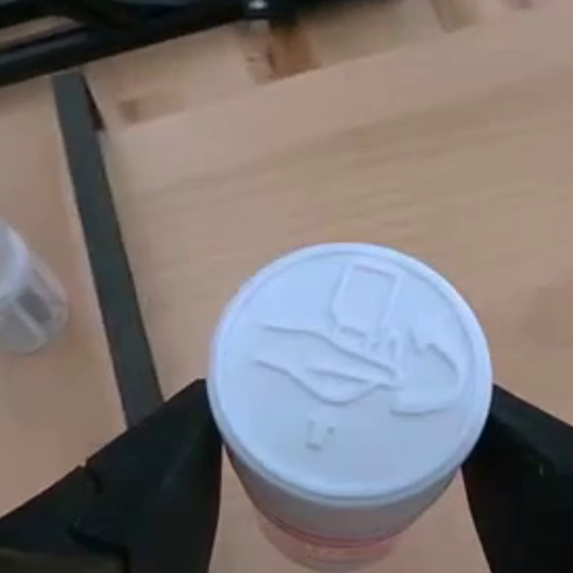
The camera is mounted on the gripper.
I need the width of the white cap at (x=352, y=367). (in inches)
About 1.5 in.

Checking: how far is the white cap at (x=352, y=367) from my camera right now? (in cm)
About 9.1 cm.

